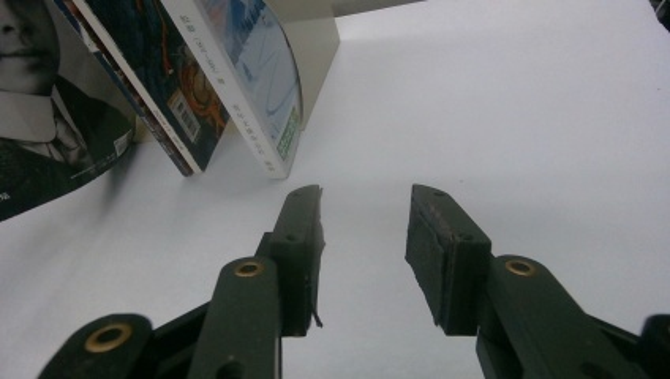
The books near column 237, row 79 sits 193 mm from the camera.
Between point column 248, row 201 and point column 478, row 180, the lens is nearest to point column 478, row 180.
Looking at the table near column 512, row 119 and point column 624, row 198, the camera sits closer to point column 624, row 198.
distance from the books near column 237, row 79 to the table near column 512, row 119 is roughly 183 mm
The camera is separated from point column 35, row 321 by 236 mm.
